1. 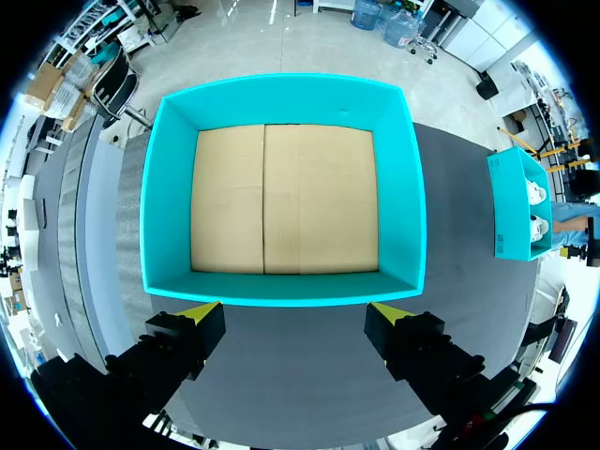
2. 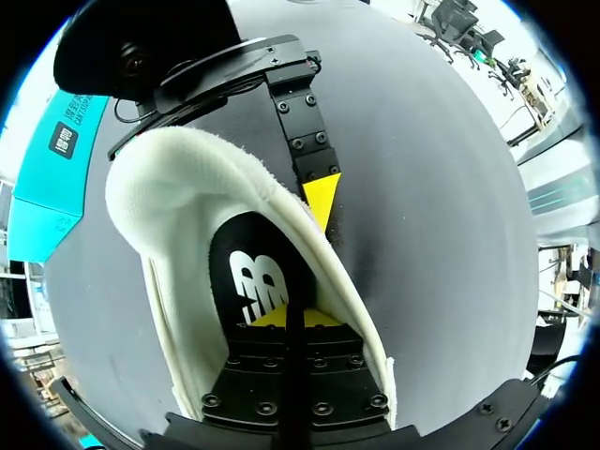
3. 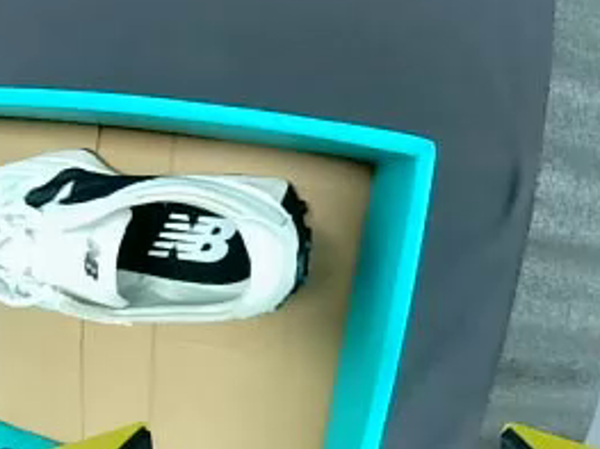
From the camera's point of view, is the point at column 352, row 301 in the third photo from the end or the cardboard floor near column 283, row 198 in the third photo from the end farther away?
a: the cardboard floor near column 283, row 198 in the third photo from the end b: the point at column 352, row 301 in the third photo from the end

a: the cardboard floor near column 283, row 198 in the third photo from the end

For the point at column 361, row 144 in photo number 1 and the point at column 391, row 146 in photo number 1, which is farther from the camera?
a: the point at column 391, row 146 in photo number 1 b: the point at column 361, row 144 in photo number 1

b: the point at column 361, row 144 in photo number 1

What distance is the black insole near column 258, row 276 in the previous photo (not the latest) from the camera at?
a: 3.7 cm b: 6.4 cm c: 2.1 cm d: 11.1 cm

d: 11.1 cm

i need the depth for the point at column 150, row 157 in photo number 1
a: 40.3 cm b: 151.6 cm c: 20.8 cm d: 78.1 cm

c: 20.8 cm

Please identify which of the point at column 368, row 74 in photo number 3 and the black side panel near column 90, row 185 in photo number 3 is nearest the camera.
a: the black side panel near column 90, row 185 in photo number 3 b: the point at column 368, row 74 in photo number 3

a: the black side panel near column 90, row 185 in photo number 3

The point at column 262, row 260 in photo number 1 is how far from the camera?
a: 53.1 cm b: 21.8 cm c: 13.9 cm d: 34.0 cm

d: 34.0 cm

